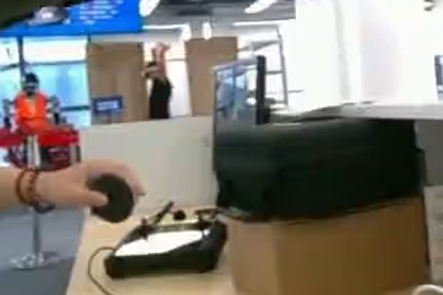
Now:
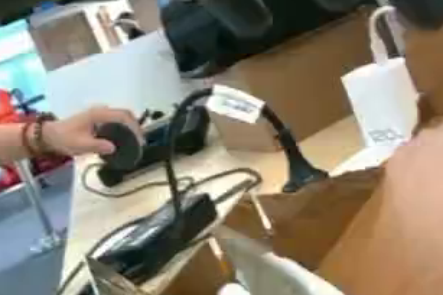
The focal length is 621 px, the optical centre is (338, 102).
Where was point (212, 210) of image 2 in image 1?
out of view
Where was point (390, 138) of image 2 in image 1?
out of view
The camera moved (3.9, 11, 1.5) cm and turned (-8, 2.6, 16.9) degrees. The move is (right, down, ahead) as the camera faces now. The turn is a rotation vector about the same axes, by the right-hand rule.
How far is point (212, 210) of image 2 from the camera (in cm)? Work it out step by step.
Match in image 1: out of view, so can't triangulate
Depth by eye ≈ 58.6 cm
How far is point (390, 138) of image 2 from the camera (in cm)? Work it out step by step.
Match in image 1: out of view, so can't triangulate
Depth by eye ≈ 44.9 cm
